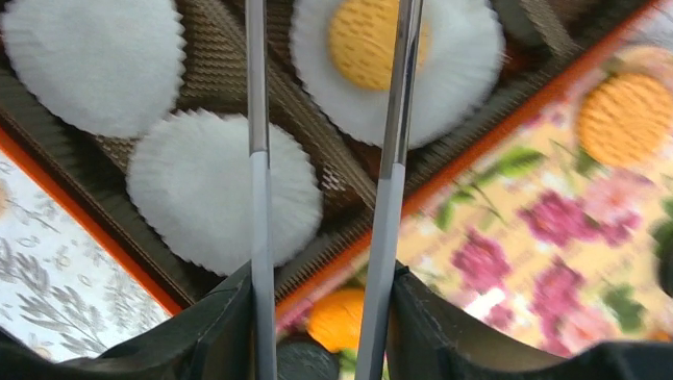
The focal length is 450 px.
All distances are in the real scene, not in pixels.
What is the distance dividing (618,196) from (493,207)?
70mm

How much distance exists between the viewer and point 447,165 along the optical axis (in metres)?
0.204

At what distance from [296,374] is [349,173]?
13.2 centimetres

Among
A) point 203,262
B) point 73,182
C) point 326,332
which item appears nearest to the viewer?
point 73,182

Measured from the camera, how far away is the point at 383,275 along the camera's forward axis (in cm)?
11.9

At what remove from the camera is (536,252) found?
0.853ft

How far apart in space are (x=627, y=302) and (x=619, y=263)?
0.026 m

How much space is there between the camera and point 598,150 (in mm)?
237

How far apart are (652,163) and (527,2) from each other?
0.415ft

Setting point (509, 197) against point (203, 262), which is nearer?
point (203, 262)

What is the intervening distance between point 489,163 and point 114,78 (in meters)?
0.200

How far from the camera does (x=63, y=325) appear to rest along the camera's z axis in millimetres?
267

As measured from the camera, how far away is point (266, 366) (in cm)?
11.2

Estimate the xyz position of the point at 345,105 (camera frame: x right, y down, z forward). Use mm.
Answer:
(4, -42, 229)

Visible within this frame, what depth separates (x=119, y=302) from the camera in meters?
0.265

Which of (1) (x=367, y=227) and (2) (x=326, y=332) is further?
(2) (x=326, y=332)

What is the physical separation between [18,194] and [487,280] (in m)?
0.274

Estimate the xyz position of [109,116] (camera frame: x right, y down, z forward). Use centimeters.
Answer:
(-11.4, -3.7, 22.5)

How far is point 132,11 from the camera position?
216 mm

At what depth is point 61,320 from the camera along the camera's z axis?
267 millimetres

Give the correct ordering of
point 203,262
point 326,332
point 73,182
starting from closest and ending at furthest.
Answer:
point 73,182 → point 203,262 → point 326,332

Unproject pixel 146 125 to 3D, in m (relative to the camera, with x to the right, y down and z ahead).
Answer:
(-0.096, -0.033, 0.227)

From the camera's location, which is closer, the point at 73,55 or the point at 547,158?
the point at 73,55
